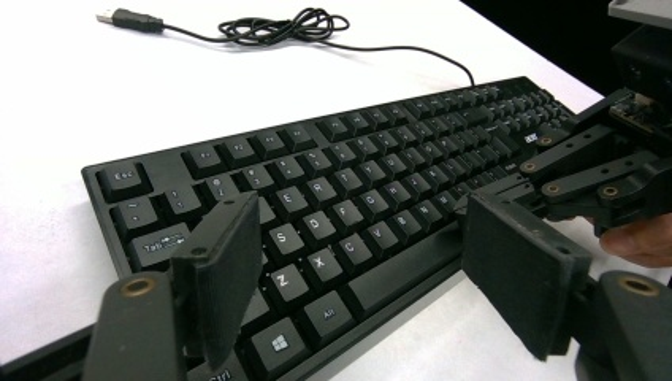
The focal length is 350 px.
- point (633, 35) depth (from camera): 174 millimetres.
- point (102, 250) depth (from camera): 154 millimetres.
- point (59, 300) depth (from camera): 136 millimetres.
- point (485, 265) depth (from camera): 87 millimetres.
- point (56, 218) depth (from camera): 157 millimetres.
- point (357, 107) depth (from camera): 287 millimetres.
